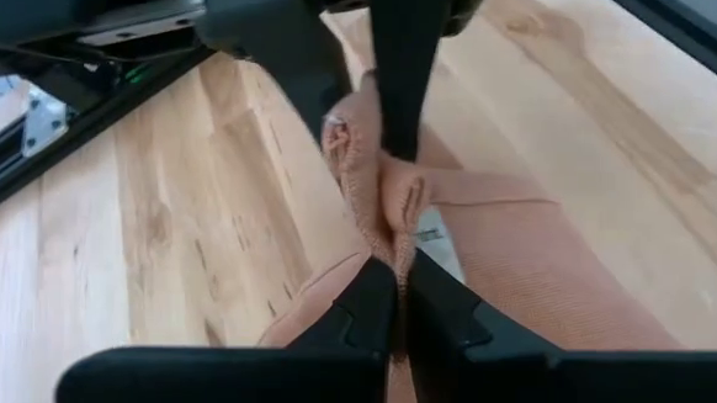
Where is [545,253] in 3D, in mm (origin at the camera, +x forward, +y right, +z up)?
(183, 86, -24)

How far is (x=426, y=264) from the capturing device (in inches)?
3.69

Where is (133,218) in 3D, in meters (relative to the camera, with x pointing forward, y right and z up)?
(0.309, -0.174, -0.013)

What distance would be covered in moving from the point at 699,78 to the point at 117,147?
1.362 ft

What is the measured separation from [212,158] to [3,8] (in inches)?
8.10

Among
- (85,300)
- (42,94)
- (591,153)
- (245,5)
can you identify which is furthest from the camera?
(42,94)

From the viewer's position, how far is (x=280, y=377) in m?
0.04

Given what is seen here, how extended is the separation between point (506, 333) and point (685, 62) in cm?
21.7

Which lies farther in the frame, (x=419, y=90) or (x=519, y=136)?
(x=519, y=136)

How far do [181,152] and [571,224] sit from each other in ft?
0.92

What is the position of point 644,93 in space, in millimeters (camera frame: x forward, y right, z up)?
(199, 146, 55)

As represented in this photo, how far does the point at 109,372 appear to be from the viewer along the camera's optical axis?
0.114 ft

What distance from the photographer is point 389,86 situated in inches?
4.17

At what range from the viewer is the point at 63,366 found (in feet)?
0.90

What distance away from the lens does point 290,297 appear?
230mm

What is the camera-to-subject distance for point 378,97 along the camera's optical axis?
0.354ft

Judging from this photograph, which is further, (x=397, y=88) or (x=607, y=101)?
(x=607, y=101)

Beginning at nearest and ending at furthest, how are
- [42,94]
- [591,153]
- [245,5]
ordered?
[245,5]
[591,153]
[42,94]

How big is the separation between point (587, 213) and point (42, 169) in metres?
0.45

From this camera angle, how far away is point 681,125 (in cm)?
18.7

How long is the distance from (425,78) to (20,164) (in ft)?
1.38

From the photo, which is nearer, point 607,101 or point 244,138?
point 607,101

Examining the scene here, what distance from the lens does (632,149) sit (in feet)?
0.62
